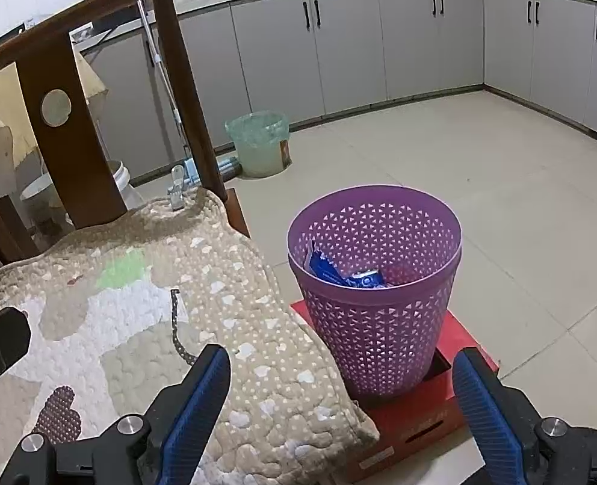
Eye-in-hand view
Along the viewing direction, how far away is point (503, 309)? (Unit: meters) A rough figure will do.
0.80 m
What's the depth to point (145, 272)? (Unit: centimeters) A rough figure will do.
44 cm
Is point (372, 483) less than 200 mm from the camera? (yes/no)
no
